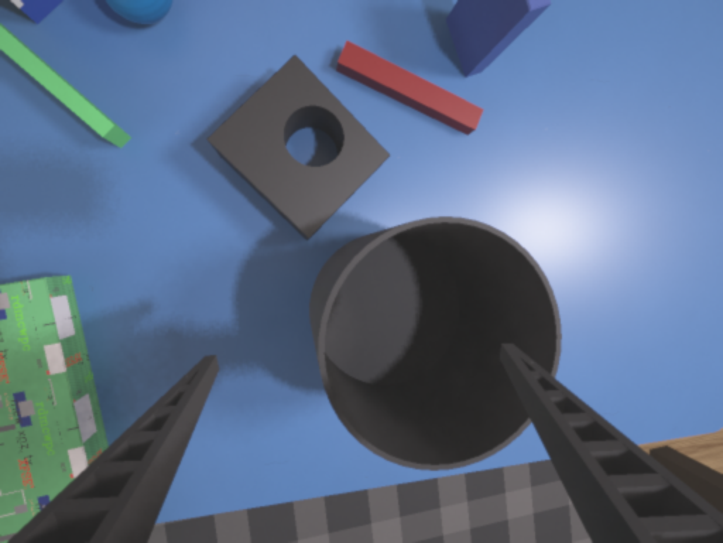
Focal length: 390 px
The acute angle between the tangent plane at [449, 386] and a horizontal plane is 90°.
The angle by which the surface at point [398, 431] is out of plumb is 0°.
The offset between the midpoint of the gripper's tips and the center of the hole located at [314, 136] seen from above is 10.6 centimetres.
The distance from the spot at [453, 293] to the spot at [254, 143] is 16.6 centimetres.
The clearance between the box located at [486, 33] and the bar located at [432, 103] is 2.1 centimetres.
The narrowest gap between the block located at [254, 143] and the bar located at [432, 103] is 2.7 centimetres.
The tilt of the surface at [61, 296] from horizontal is 90°.
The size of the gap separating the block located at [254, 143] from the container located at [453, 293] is 1.9 centimetres.
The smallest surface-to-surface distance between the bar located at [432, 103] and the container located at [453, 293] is 8.5 centimetres.
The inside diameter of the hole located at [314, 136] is 3.5 centimetres.
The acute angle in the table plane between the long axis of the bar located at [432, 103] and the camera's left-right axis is 22°.
